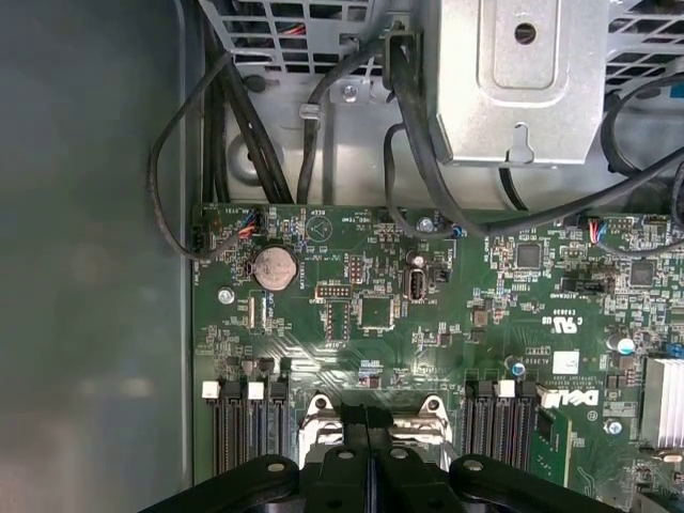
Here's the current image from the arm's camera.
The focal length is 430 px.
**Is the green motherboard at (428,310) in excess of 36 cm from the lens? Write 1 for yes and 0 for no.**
0

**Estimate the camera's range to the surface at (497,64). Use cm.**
I'd estimate 12 cm.

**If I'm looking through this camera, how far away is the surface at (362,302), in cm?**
21 cm from the camera.

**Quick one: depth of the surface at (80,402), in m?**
The camera is 0.12 m from the surface at (80,402).

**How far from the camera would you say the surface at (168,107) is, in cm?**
17 cm or so.

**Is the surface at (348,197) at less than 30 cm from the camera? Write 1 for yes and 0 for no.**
1

